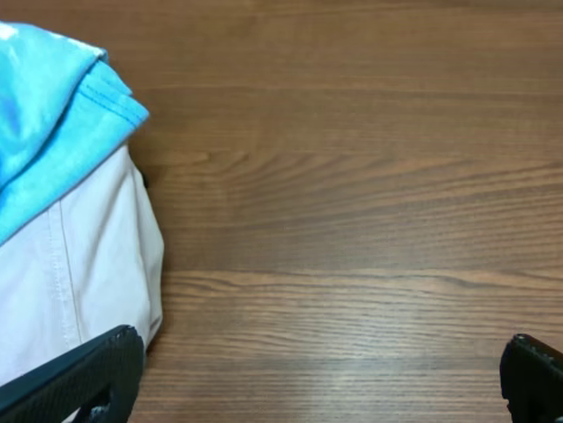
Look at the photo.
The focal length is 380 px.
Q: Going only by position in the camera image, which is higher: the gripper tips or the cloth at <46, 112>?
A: The cloth at <46, 112>
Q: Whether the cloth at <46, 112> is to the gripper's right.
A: No
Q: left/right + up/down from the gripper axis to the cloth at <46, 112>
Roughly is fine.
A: Left: 18 cm, up: 2 cm
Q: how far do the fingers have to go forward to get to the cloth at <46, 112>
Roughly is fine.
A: 18 cm
